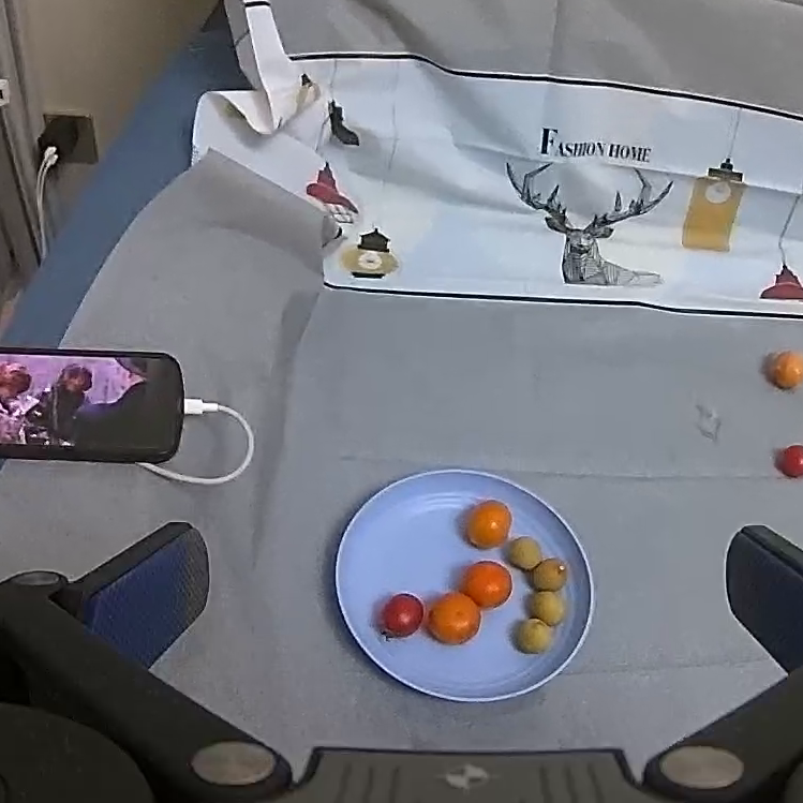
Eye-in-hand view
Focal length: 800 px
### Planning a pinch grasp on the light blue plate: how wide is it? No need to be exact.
20 centimeters

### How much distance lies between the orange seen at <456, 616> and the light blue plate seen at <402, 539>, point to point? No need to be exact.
9 centimeters

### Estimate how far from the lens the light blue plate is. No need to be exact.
63 centimeters

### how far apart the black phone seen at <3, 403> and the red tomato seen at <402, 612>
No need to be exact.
32 centimeters

